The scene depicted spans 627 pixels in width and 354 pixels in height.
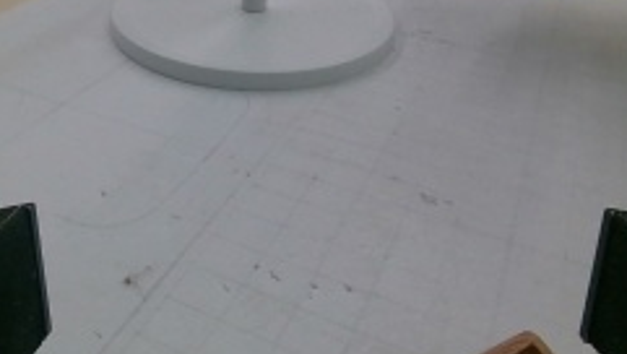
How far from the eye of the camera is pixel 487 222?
0.893ft

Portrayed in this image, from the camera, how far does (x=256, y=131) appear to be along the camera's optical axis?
1.031 feet

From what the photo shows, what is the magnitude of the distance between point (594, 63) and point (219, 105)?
27.1 centimetres

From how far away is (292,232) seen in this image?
253 millimetres

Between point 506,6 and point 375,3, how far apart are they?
0.12 meters

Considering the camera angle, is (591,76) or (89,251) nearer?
(89,251)

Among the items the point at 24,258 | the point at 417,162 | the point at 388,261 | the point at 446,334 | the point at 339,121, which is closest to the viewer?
the point at 24,258

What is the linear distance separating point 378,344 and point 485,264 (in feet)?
0.22

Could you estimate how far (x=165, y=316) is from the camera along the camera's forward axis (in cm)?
20.8

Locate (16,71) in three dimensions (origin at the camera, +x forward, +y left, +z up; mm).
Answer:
(344, 189, 67)

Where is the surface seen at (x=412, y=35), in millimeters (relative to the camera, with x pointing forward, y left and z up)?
(436, -72, 106)

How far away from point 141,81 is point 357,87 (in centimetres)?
13.6

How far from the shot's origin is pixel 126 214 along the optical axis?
0.820ft

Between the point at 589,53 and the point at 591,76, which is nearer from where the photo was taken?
the point at 591,76

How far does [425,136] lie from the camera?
0.33 metres

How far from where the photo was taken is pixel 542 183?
30.2cm

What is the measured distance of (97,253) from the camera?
0.23 meters

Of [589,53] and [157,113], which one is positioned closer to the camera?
[157,113]

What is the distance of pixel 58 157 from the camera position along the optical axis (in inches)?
10.96

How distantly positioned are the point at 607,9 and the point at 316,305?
43.1 centimetres

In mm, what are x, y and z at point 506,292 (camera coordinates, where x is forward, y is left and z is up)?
(238, -78, -48)

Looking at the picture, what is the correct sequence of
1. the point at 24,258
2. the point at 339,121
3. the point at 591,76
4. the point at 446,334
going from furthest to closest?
the point at 591,76 → the point at 339,121 → the point at 446,334 → the point at 24,258

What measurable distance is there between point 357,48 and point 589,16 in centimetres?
23.3
